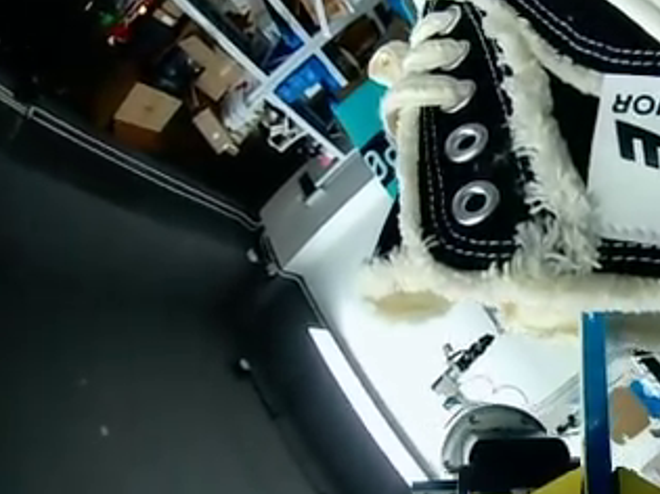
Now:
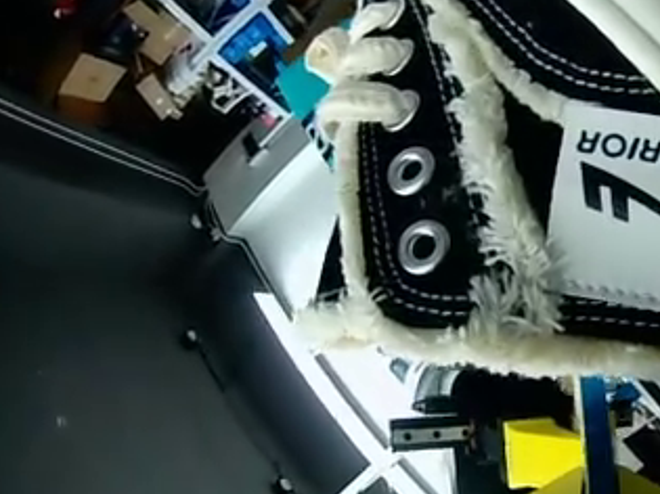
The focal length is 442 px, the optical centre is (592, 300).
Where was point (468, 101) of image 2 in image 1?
[517, 80]
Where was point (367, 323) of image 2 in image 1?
[418, 267]
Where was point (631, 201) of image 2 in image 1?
out of view
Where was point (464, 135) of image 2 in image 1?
[513, 108]
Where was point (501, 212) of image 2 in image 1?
[546, 168]
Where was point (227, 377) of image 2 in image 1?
[278, 408]
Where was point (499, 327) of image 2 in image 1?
[541, 264]
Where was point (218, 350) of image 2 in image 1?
[271, 381]
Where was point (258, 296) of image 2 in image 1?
[313, 331]
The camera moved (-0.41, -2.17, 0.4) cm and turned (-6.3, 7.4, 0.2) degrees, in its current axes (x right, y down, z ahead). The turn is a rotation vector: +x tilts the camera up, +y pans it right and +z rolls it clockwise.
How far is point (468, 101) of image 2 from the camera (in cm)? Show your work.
Same point in image 1: (517, 80)
Lens distortion: too large to triangulate
Depth ~ 8.4 cm
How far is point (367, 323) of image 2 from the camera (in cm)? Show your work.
Same point in image 1: (418, 267)
Lens distortion: too large to triangulate
Depth ~ 8.3 cm
